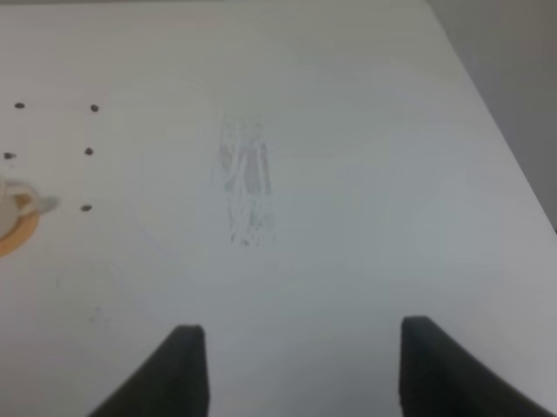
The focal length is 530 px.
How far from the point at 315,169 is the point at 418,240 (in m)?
0.115

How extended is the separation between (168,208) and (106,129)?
12.3 cm

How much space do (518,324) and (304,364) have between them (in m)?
0.166

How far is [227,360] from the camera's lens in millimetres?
369

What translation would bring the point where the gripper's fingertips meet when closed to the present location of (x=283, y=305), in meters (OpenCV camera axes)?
(0.000, 0.042, 0.279)

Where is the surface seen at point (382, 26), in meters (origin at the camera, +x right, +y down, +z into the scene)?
(0.126, -0.227, 0.661)

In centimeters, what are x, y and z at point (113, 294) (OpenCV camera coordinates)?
(-12.5, 6.4, 39.8)

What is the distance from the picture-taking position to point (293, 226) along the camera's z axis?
1.475ft

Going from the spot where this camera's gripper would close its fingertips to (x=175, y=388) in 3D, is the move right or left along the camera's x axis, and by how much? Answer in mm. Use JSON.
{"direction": "left", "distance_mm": 21}

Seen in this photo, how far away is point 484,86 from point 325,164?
10.40 inches

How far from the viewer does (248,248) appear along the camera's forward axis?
0.432m

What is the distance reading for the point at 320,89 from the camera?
22.65 inches

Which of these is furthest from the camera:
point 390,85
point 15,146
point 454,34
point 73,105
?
point 454,34

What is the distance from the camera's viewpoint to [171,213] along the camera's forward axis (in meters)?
0.453

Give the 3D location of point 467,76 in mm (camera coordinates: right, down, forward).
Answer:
(212, -150, 605)

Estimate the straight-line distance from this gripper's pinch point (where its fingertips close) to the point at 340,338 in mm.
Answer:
275

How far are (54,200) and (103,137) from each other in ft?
0.277

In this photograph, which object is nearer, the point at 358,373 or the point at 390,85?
the point at 358,373

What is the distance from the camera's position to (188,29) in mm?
636

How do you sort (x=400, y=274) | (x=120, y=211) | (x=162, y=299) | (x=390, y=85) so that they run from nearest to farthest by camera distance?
(x=162, y=299), (x=400, y=274), (x=120, y=211), (x=390, y=85)

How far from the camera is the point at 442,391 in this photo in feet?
0.297

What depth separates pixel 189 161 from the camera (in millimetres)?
495

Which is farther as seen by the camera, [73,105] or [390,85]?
[390,85]

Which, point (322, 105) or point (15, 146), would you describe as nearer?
point (15, 146)

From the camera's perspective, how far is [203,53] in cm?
60.8

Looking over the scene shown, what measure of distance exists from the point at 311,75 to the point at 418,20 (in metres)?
0.185

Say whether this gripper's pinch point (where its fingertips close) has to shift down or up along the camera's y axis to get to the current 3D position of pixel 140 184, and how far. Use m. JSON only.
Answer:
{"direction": "up", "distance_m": 0.052}
